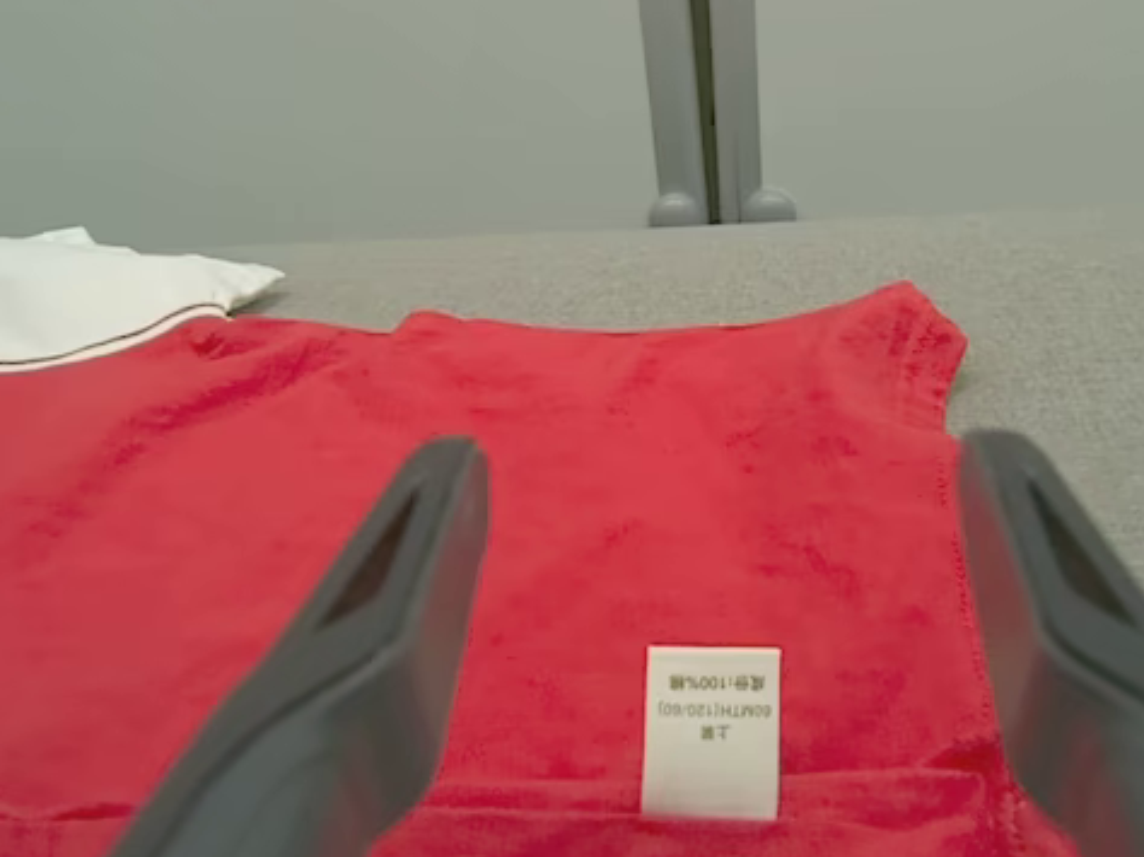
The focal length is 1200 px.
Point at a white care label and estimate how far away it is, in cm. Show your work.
Location: (708, 766)
Opposite edges: (710, 648), (710, 817)
Span in the image = 817 - 648 = 169 px
Physical span ~ 3.1 cm
Distance from the camera = focal length * physical span / span in the image = 1200 * 3.1 / 169 = 22.0 cm
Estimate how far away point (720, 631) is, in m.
0.28
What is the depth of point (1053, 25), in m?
0.81
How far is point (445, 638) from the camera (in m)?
0.09
